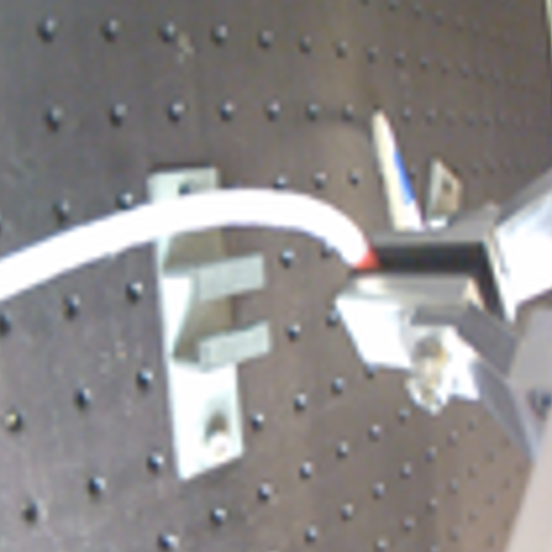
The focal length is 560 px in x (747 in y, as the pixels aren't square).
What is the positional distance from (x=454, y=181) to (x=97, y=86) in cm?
22.7

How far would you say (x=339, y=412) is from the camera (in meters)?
0.269

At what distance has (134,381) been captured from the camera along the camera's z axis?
20.1 centimetres

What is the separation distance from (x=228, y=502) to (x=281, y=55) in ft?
0.496

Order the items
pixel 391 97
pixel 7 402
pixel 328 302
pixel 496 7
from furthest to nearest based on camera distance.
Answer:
pixel 496 7 > pixel 391 97 > pixel 328 302 > pixel 7 402

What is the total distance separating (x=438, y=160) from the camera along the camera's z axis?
1.083 feet

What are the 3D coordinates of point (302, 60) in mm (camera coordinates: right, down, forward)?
(13, -77, 260)

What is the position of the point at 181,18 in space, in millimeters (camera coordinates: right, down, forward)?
(-38, -79, 218)

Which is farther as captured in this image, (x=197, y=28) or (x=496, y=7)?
(x=496, y=7)

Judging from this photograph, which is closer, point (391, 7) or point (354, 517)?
point (354, 517)

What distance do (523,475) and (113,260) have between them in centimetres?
34.5

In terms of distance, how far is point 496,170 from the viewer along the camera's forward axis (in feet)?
1.246

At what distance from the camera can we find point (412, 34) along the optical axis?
0.319m

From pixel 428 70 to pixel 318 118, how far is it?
103 mm

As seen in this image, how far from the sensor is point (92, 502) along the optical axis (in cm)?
18.8

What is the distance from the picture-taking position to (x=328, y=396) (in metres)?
0.264

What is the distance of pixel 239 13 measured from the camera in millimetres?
237

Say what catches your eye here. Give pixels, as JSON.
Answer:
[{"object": "cable", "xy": [155, 228]}, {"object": "fixture", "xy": [202, 339]}]
